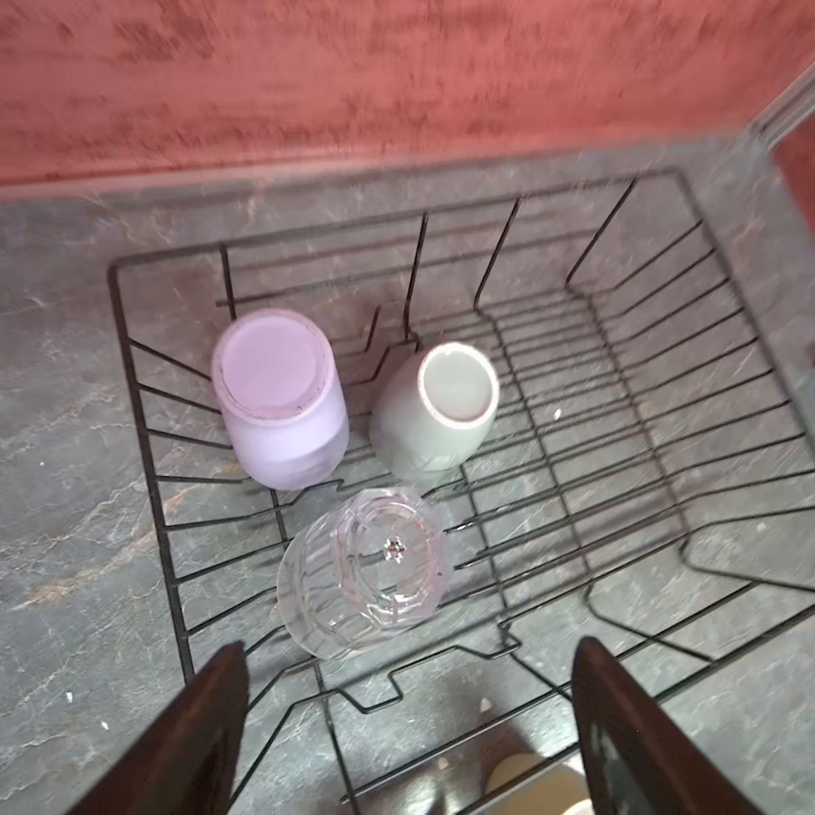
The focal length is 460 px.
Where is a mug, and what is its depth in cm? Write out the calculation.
Position in the image: (435, 411)
Endpoints: (393, 376), (477, 446)
Apparent size = √((477 − 393)² + (446 − 376)²) = 109 px
Actual size ≈ 6.7 cm
Distance = focal length × actual size ÷ apparent size = 460 × 6.7 ÷ 109 = 28.3 cm
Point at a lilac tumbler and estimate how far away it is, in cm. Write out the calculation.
Position in the image: (272, 366)
Endpoints: (222, 414), (339, 385)
Apparent size = √((339 − 222)² + (414 − 385)²) = 121 px
Actual size ≈ 5.9 cm
Distance = focal length × actual size ÷ apparent size = 460 × 5.9 ÷ 121 = 22.4 cm
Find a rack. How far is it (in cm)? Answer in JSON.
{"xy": [647, 519], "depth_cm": 42.9}
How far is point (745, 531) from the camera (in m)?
0.45
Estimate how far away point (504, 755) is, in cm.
34.8
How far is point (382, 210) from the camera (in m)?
0.46
